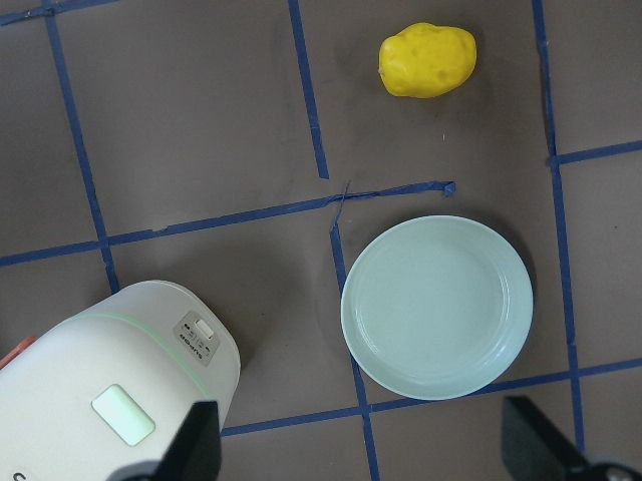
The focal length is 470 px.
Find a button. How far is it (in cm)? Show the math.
Position in the image: (123, 413)
Endpoints: (102, 392), (144, 438)
Apparent span = √((144 - 102)² + (438 - 392)²) = 62 px
True span ≈ 4.4 cm
Distance = focal length · true span / apparent span = 470 · 4.4 / 62 = 33.4 cm
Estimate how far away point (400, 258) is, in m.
0.484
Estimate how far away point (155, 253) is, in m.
0.498
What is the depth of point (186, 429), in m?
0.126
